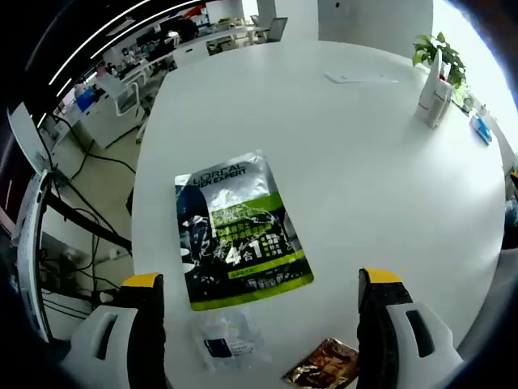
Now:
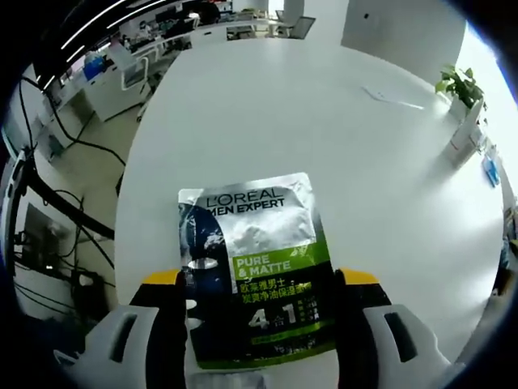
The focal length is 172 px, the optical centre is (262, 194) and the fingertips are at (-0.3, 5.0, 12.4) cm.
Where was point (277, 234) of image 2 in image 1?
[242, 192]
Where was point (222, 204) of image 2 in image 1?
[203, 180]
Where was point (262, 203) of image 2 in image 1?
[230, 174]
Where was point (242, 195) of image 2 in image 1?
[217, 172]
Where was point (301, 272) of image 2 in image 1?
[262, 216]
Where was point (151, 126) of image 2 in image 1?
[153, 138]
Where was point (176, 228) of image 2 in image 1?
[174, 205]
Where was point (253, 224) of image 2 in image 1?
[225, 188]
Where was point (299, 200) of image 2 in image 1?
[256, 168]
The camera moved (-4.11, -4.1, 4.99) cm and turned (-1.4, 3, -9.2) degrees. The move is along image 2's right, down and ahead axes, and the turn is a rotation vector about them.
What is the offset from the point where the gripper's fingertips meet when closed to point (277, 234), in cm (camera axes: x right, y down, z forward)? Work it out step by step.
Same point in image 1: (242, 192)
Lens distortion: small
With the camera's turn undone = (242, 192) rotated by (1.4, -3, 9.2) degrees = (234, 184)
Shift in y = 184 - 234 = -50 px
Pixels from centre = 184 - 194 = -10 px
Depth = (focal length * move down - pixels from centre * move ahead) / shift = (172 * (-4.1) - (-10) * 4.99) / (-50) = (-705.2 - (-49.9)) / (-50) = -655.3 / (-50) = 13.1 cm
Right of the camera = (x - centre x) * depth / focal length = (277 - 262) * 13.1 / 172 = 1.1 cm
Down from the camera = (y - centre y) * depth / focal length = (234 - 194) * 13.1 / 172 = 3.0 cm
Offset = (right, down, depth) - fingertips = (1.1, 3.0, 13.1) - (-0.3, 5.0, 12.4) = (1.4, -2.0, 0.7) cm
Between the fingers? no
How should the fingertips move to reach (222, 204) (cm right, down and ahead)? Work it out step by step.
Same point in image 1: (203, 180)
Lens distortion: small
With the camera's turn undone = (203, 180) rotated by (1.4, -3, 9.2) degrees = (196, 165)
Shift in y = 165 - 204 = -39 px
Pixels from centre = 165 - 194 = -29 px
Depth = (focal length * move down - pixels from centre * move ahead) / shift = (172 * (-4.1) - (-29) * 4.99) / (-39) = (-705.2 - (-144.71)) / (-39) = -560.49 / (-39) = 14.4 cm
Right of the camera = (x - centre x) * depth / focal length = (222 - 262) * 14.4 / 172 = -3.3 cm
Down from the camera = (y - centre y) * depth / focal length = (204 - 194) * 14.4 / 172 = 0.8 cm
Offset = (right, down, depth) - fingertips = (-3.3, 0.8, 14.4) - (-0.3, 5.0, 12.4) = (-3.0, -4.2, 2.0) cm
Between the fingers? no
